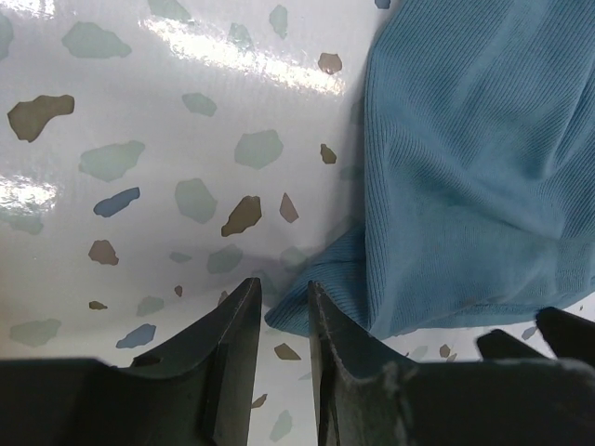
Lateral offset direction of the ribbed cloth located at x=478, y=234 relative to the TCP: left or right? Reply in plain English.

Right.

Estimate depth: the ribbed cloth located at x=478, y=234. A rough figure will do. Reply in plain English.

The ribbed cloth located at x=478, y=234 sits about 197 millimeters away.

